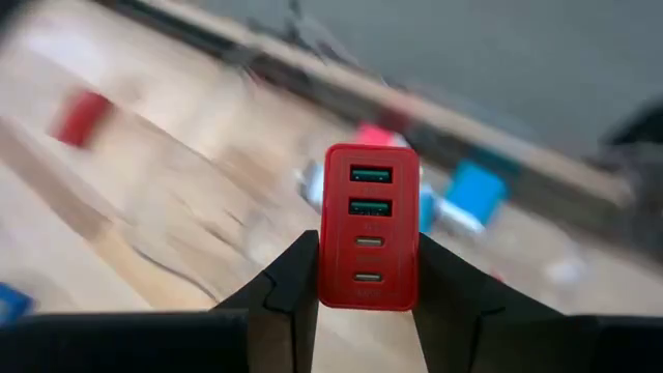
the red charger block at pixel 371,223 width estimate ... 0.026 m
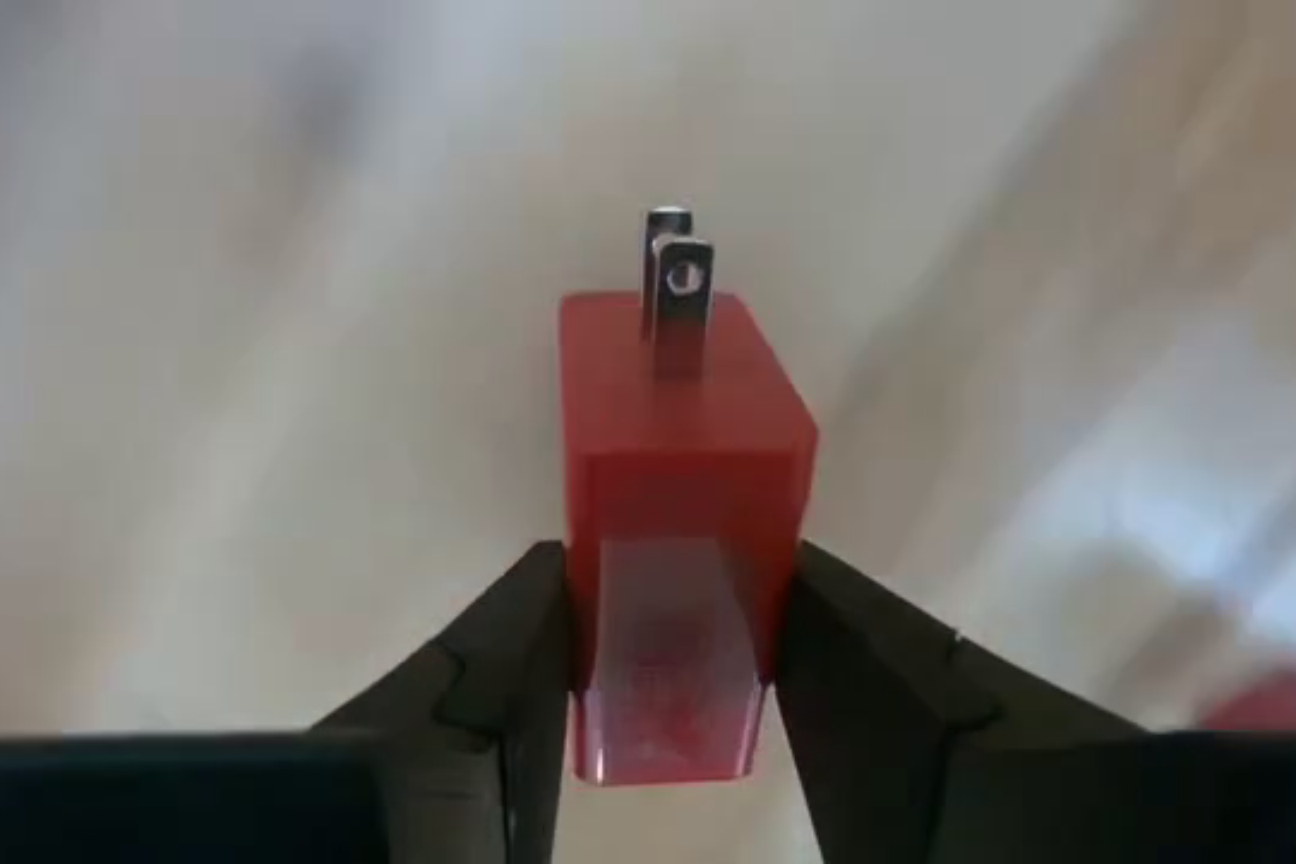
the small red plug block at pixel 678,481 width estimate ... 0.027 m
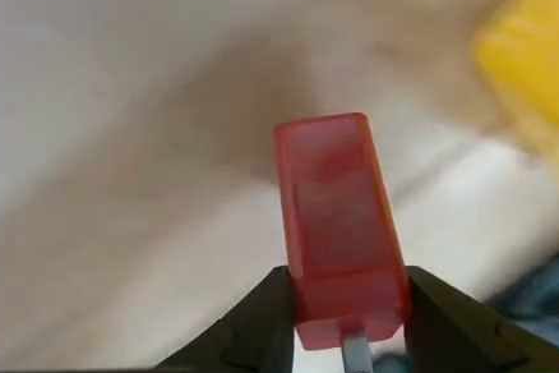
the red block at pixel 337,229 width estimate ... 0.025 m
